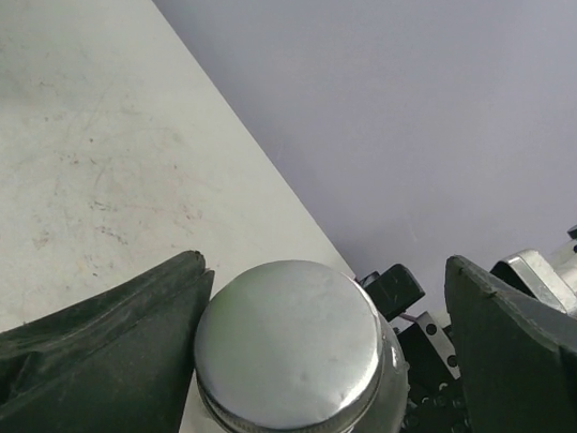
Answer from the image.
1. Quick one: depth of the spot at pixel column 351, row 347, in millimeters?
128 mm.
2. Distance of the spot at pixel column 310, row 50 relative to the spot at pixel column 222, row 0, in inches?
7.0 in.
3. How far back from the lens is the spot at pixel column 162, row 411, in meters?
0.115 m.
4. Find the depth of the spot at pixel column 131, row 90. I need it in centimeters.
61.1 cm.
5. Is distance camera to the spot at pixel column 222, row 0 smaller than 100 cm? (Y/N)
Y.
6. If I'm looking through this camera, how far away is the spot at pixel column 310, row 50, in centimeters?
76.1 cm.
